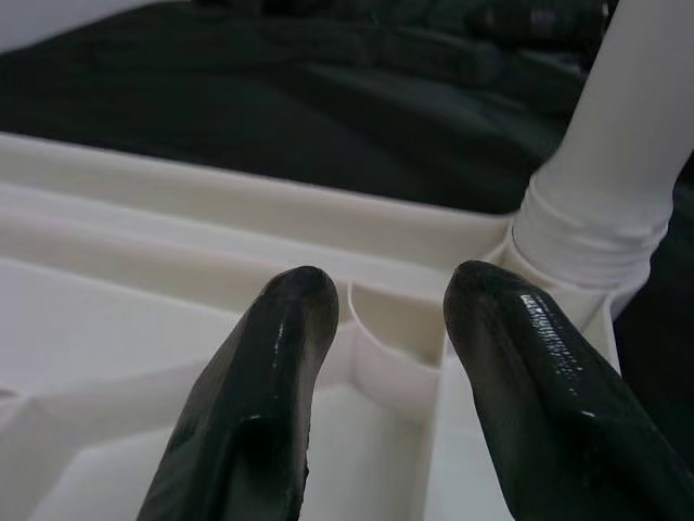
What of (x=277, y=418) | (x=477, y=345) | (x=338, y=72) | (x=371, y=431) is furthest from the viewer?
(x=338, y=72)

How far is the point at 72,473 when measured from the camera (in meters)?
0.145

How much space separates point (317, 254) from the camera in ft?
0.634

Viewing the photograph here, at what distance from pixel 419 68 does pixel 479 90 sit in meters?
0.069

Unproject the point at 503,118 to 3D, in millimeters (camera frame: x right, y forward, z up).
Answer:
(123, 357, 117)

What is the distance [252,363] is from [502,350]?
0.039 metres

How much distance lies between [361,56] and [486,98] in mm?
141

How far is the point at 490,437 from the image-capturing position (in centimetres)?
7.5

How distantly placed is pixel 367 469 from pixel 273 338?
0.303 ft

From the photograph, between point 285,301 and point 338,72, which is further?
point 338,72

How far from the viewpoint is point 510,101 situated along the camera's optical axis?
382 mm

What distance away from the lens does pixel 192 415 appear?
0.062 metres

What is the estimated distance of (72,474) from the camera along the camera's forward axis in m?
0.144

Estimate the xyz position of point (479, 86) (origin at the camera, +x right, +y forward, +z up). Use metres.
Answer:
(0.117, 0.403, 0.162)

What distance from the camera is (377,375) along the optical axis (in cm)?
15.6

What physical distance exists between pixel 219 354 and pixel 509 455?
0.047m

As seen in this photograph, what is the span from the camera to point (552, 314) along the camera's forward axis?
0.069 metres

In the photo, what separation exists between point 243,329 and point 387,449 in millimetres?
94

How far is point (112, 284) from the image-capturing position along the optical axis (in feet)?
0.651

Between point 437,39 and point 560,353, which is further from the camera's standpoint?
point 437,39

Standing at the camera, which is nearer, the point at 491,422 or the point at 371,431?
the point at 491,422

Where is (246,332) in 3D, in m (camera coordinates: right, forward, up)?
(-0.017, 0.071, -0.011)

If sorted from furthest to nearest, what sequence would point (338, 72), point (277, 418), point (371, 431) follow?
point (338, 72) > point (371, 431) > point (277, 418)
